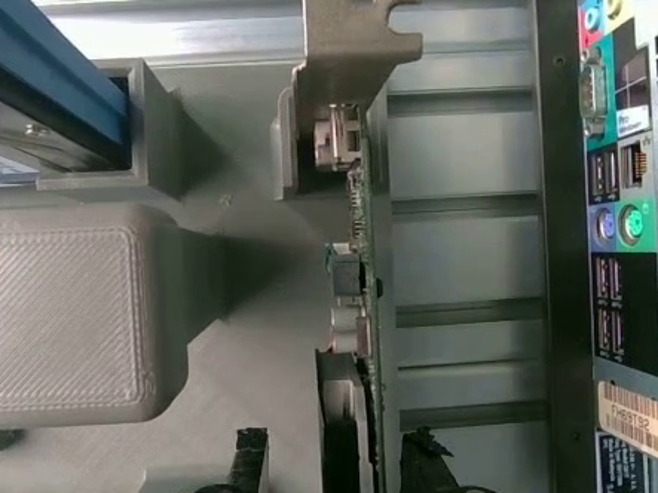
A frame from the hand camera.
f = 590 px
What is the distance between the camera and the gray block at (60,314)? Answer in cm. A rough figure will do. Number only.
7
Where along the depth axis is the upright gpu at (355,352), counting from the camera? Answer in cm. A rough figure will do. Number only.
15
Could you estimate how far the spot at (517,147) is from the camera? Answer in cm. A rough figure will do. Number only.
23
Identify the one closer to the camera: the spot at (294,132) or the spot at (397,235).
spot at (294,132)
